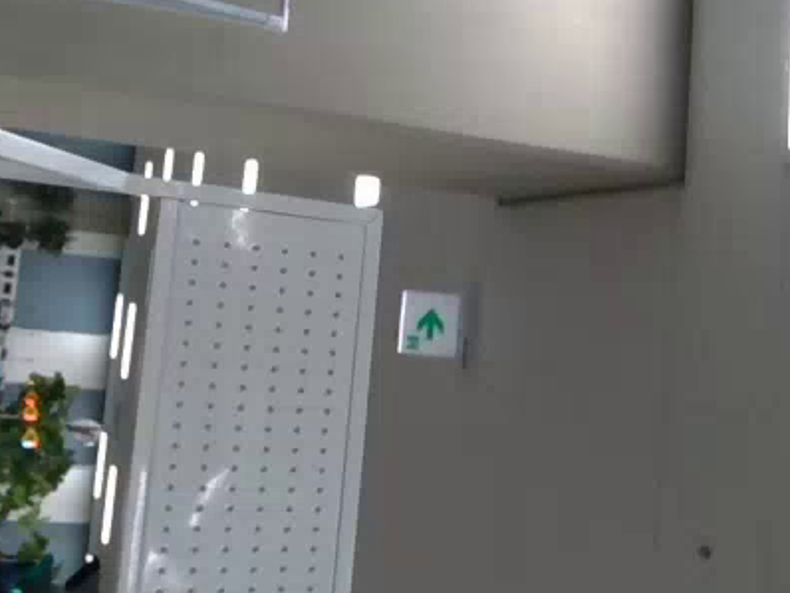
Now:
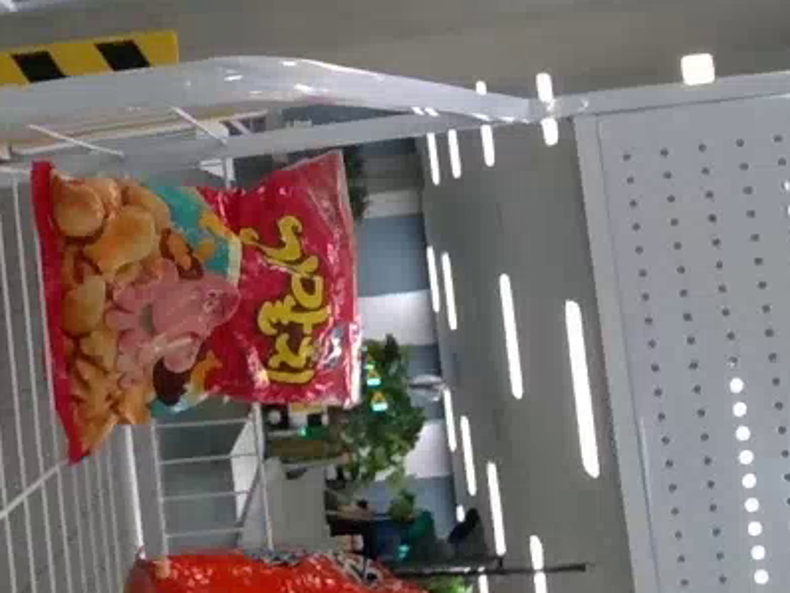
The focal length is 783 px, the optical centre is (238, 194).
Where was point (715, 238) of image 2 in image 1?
[248, 324]
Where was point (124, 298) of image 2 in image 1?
out of view
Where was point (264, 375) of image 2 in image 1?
out of view
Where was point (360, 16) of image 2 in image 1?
[72, 58]
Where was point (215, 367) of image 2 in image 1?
out of view
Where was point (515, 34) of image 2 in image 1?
[209, 115]
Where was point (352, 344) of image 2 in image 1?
out of view
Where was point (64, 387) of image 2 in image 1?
out of view
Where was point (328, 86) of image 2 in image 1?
out of view
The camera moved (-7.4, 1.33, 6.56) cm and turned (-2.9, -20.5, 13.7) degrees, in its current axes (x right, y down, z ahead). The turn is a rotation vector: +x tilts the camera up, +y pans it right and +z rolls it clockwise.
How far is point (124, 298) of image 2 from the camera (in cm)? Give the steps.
Match in image 1: out of view, so can't triangulate
Depth by eye ≈ 45.1 cm
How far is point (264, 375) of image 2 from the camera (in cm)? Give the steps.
Match in image 1: out of view, so can't triangulate
Depth by eye ≈ 49.7 cm
